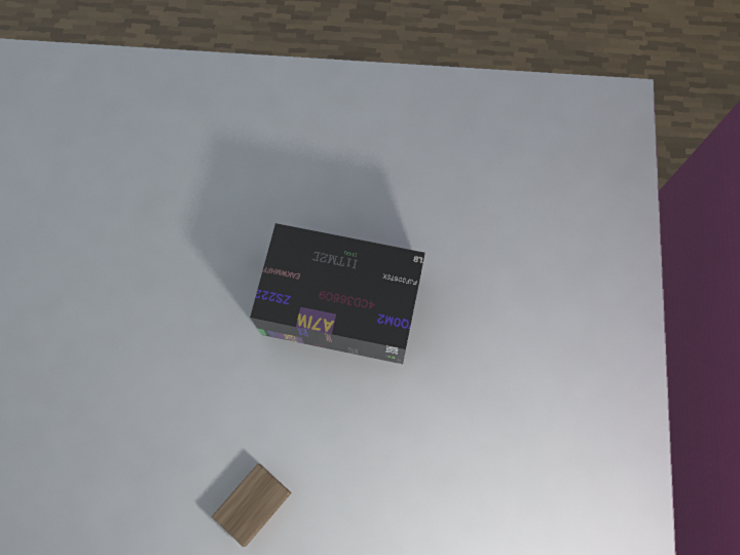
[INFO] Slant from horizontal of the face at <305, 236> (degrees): 0°
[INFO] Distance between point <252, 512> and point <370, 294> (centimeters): 25.9 centimeters
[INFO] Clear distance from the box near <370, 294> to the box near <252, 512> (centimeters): 14.0 centimeters
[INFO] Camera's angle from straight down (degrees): 18°
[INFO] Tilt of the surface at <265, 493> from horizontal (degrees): 0°
